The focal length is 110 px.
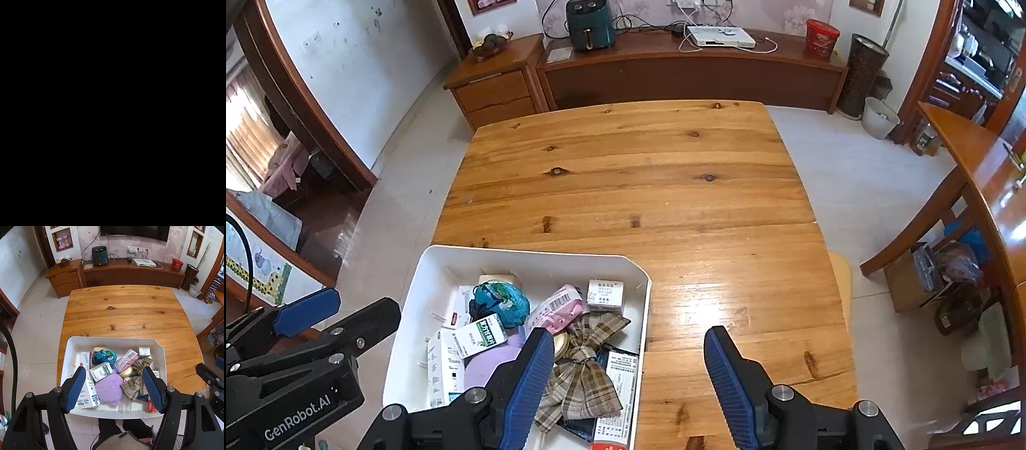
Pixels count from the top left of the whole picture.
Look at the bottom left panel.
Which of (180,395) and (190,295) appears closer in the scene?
(180,395)

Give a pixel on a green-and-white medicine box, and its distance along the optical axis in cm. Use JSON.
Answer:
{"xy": [101, 371], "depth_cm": 28.7}

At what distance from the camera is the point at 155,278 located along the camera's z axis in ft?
4.462

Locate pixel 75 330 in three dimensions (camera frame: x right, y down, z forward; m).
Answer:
(-0.154, -0.034, 0.426)

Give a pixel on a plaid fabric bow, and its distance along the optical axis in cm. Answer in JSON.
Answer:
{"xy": [137, 380], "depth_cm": 29.1}

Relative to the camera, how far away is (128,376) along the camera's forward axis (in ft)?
1.054

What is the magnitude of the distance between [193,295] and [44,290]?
2.784 m

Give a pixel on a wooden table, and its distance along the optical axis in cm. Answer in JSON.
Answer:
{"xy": [126, 309], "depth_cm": 46.9}

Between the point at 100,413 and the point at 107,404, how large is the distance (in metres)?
0.049

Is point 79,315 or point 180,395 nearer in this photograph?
point 180,395

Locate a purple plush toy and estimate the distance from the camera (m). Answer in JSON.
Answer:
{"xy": [109, 388], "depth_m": 0.266}

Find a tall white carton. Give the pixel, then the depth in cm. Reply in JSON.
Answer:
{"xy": [87, 391], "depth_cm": 26.0}

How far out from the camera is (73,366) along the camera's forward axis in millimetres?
341

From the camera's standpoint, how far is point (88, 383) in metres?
0.273

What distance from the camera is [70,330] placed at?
42.6cm

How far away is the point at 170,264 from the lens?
1.325m

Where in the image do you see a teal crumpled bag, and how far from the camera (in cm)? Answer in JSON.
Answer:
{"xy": [105, 356], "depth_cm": 31.2}

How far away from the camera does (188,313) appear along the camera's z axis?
124.4cm

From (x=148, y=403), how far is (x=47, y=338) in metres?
1.268

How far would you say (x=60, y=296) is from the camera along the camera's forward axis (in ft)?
4.669

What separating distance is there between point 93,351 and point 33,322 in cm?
147.9

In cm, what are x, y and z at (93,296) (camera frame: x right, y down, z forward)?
(-9.9, -21.6, 51.6)

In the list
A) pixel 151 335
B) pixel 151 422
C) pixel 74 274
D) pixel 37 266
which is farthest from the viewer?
pixel 37 266
